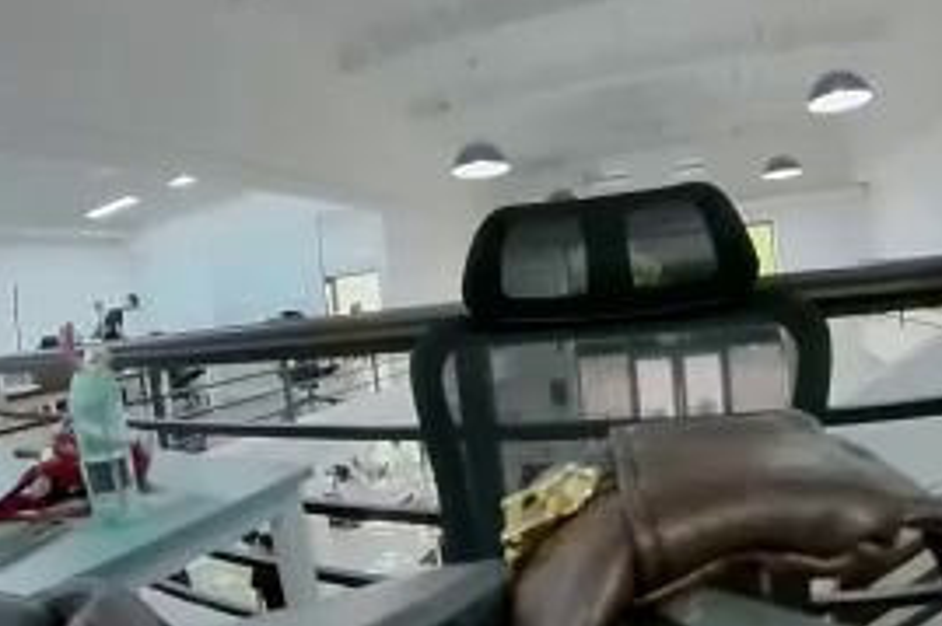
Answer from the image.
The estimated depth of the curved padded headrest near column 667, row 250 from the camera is 64 cm.
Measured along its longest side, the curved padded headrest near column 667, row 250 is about 35 cm.
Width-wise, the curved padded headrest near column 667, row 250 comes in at 16 cm.
